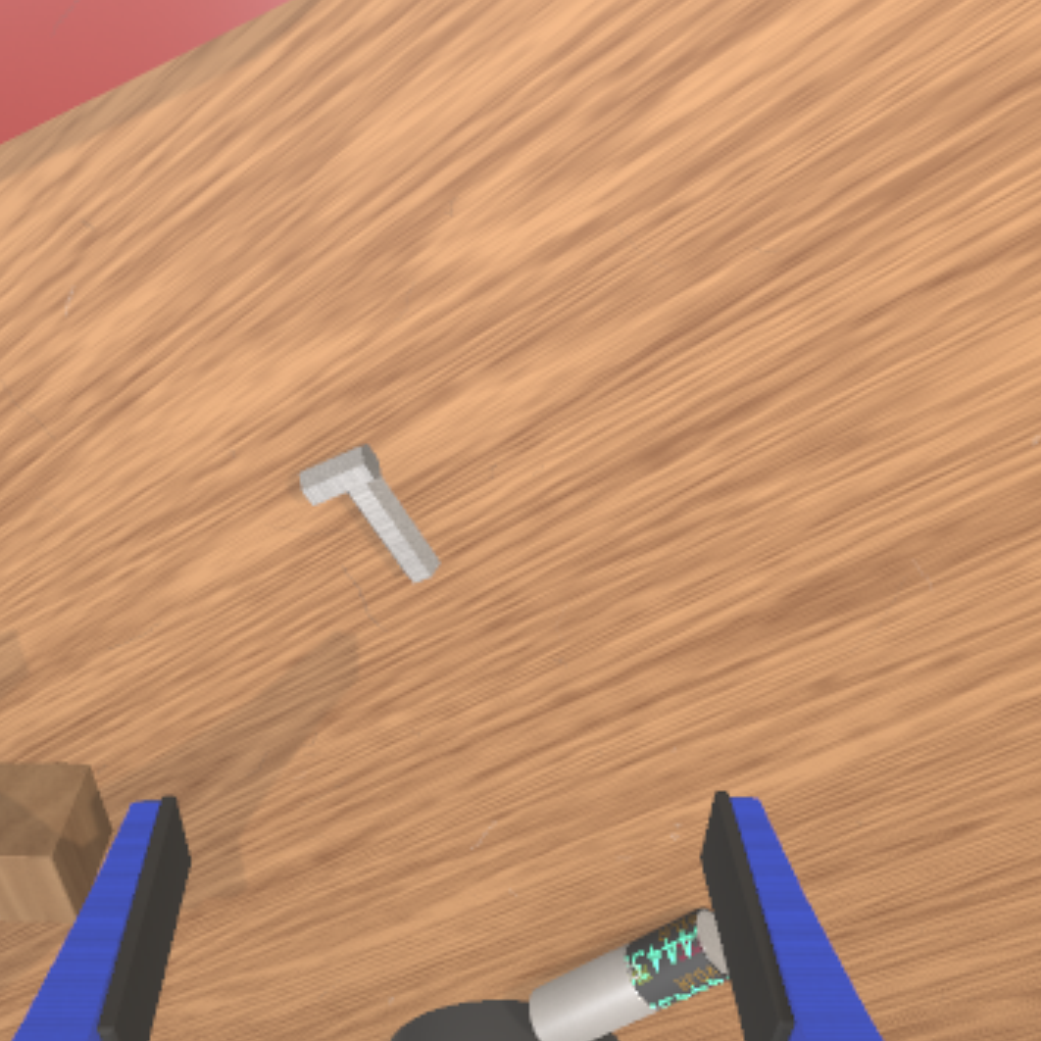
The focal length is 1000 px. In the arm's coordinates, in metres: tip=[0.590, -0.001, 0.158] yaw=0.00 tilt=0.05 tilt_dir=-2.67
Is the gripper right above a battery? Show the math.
Battery: at (630, 983)
Where the gripper would land: (467, 419)
Error right in the image ≈ 0.052 m
Error up in the image ≈ -0.193 m
Image right, in the arm's axes = (cos(yaw), sin(yaw)) = (cos(0.00), sin(0.00)) = (1.000, 0.000)
Image up, in the arm's axes = (-sin(yaw), cos(yaw)) = (0.000, 1.000)
Move = error right × image right + error up × image up = 0.052 × (1.000, 0.000) + (-0.193) × (0.000, 1.000) = (0.052, -0.193) m
New position = tip + move = (0.590, -0.001) + (0.052, -0.193) = (0.642, -0.194) m
Length of the move = √(0.052² + (-0.193)²) = 0.200 m
Lined up (within 0.02 m)? 0.200 ≥ 0.02, so no
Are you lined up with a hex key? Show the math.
Hex key: at (377, 504)
Where the gripper would land: (467, 419)
Error right in the image ≈ -0.019 m
Error up in the image ≈ -0.018 m
Image right, in the arm's axes = (cos(yaw), sin(yaw)) = (cos(0.00), sin(0.00)) = (1.000, 0.000)
Image up, in the arm's axes = (-sin(yaw), cos(yaw)) = (0.000, 1.000)
Move = error right × image right + error up × image up = -0.019 × (1.000, 0.000) + (-0.018) × (0.000, 1.000) = (-0.019, -0.018) m
New position = tip + move = (0.590, -0.001) + (-0.019, -0.018) = (0.571, -0.019) m
Length of the move = √((-0.019)² + (-0.018)²) = 0.026 m
Lined up (within 0.02 m)? 0.026 ≥ 0.02, so no
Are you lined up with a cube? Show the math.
Cube: at (27, 842)
Where the gripper would land: (467, 419)
Error right in the image ≈ -0.113 m
Error up in the image ≈ -0.117 m
Image right, in the arm's axes = (cos(yaw), sin(yaw)) = (cos(0.00), sin(0.00)) = (1.000, 0.000)
Image up, in the arm's axes = (-sin(yaw), cos(yaw)) = (0.000, 1.000)
Move = error right × image right + error up × image up = -0.113 × (1.000, 0.000) + (-0.117) × (0.000, 1.000) = (-0.113, -0.117) m
New position = tip + move = (0.590, -0.001) + (-0.113, -0.117) = (0.477, -0.118) m
Length of the move = √((-0.113)² + (-0.117)²) = 0.163 m
Lined up (within 0.02 m)? 0.163 ≥ 0.02, so no
